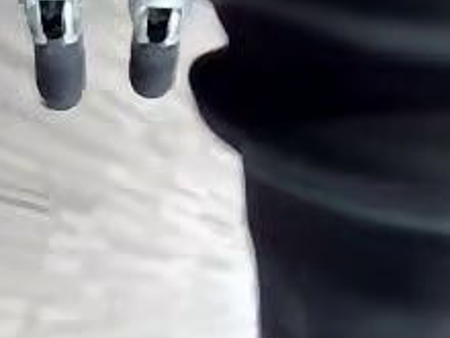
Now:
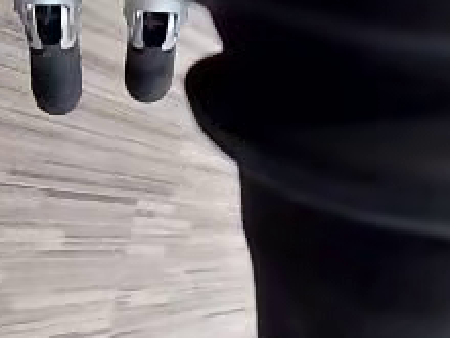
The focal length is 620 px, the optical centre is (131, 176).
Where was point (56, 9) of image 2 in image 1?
on the gripper
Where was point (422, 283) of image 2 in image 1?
on the gripper
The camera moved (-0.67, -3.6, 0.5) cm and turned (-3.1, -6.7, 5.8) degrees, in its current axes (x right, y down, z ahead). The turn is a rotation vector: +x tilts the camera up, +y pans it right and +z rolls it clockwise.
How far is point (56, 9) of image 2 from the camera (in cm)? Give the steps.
In image 1: it moves with the camera, so can't triangulate
Estimated depth: about 15.5 cm
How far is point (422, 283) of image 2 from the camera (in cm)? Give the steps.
In image 1: it moves with the camera, so can't triangulate
Estimated depth: about 7.3 cm
